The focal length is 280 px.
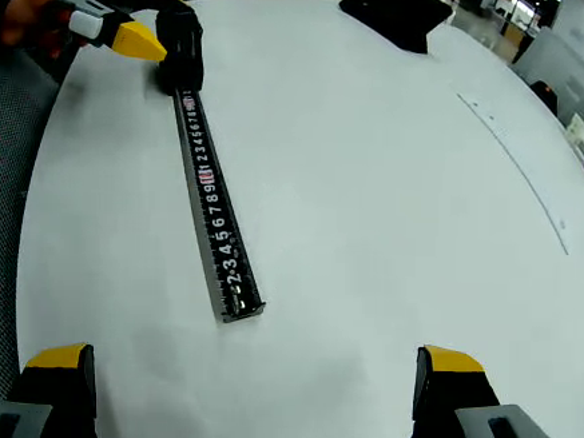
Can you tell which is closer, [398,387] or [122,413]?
[122,413]

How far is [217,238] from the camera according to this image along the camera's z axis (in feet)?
0.560

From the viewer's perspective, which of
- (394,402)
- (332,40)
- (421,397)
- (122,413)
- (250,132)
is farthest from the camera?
(332,40)

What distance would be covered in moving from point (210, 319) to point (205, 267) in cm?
3.4

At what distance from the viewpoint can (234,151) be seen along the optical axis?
22.1cm

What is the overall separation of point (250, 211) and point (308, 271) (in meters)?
0.057

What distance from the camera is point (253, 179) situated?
20.9 centimetres

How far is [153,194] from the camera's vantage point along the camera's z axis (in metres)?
0.192

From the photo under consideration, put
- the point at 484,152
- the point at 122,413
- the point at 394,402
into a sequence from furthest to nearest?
the point at 484,152 → the point at 394,402 → the point at 122,413

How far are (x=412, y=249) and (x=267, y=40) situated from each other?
334 millimetres

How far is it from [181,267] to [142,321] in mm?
43

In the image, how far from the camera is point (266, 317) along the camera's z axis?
0.160 metres

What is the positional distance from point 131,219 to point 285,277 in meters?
0.115

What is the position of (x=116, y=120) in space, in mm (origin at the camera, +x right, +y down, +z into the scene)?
(-172, -98, 231)

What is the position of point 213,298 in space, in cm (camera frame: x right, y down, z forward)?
(-4.6, 4.8, 16.0)

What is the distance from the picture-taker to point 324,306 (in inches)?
6.63

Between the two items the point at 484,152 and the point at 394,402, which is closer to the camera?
the point at 394,402

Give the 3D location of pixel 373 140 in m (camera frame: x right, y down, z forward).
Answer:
(0.078, -0.072, 0.252)

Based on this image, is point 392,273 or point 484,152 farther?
point 484,152

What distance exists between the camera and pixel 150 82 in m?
0.270

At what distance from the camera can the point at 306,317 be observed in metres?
0.164

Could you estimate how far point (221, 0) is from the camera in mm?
456

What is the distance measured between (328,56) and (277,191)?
0.246 meters
